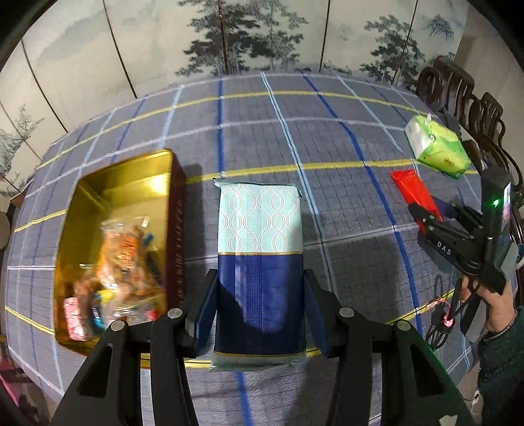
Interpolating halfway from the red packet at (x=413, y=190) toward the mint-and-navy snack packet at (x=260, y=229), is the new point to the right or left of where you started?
left

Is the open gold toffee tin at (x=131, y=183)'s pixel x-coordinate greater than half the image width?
no

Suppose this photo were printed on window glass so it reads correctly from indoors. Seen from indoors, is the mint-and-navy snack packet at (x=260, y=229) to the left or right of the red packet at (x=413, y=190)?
left

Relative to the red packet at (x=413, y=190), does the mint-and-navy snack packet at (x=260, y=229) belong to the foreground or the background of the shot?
the foreground

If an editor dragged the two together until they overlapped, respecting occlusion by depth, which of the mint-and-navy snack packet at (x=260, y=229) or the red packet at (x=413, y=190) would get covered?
the red packet

